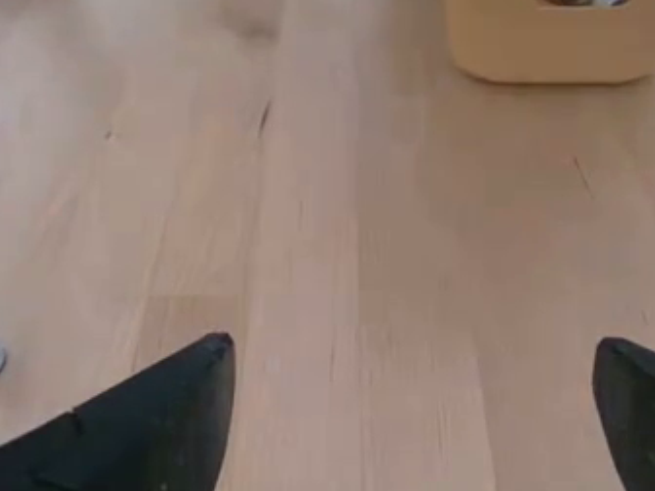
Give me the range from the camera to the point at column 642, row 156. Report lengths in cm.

31 cm.

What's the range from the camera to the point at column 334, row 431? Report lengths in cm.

23 cm.

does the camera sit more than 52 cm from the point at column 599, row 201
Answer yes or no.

No.

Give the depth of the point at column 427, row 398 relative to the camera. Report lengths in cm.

24 cm.

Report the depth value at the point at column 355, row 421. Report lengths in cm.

23 cm.

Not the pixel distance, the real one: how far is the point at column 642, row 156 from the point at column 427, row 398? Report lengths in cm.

18 cm.

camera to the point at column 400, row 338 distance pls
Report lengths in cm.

26 cm.

